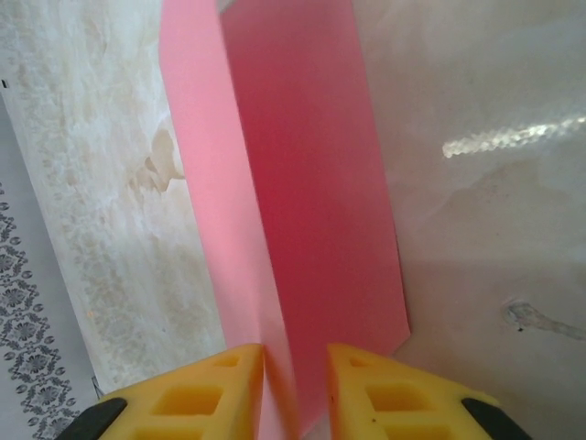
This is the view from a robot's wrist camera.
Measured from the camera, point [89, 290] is 41.6 centimetres away.
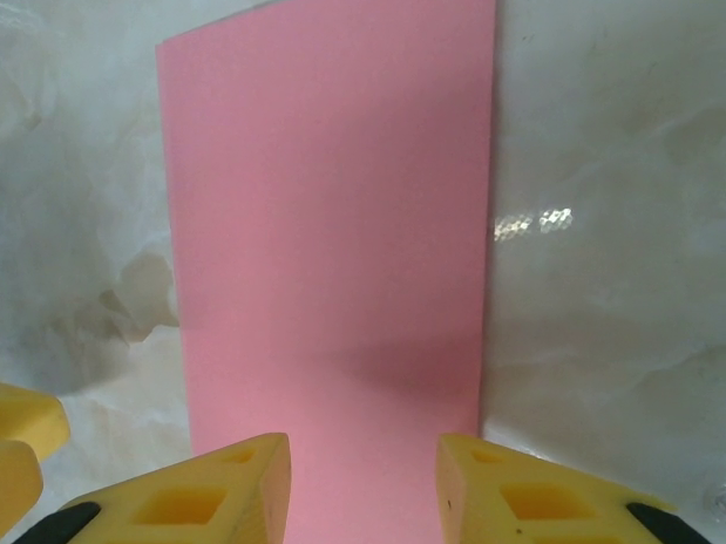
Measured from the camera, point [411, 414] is 11.2 centimetres away.
